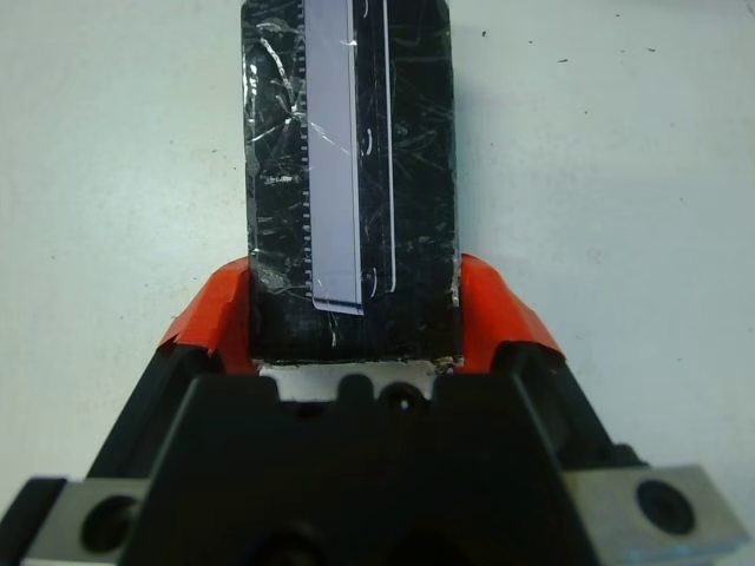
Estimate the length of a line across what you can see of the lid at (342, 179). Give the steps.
Physical size ≈ 6.0 cm
Edge pixels: (247, 183), (453, 175)
Size in the image = √((453 - 247)² + (183 - 175)²) = 206 px
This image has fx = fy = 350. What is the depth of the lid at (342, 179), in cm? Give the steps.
Distance = focal length × physical size / size in the image = 350 × 6.0 / 206 = 10.2 cm
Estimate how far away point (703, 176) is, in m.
0.123
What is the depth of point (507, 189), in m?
0.131
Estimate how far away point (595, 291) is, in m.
0.126
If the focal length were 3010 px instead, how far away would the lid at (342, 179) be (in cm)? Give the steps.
Distance = focal length × physical size / size in the image = 3010 × 6.0 / 206 = 87.7 cm
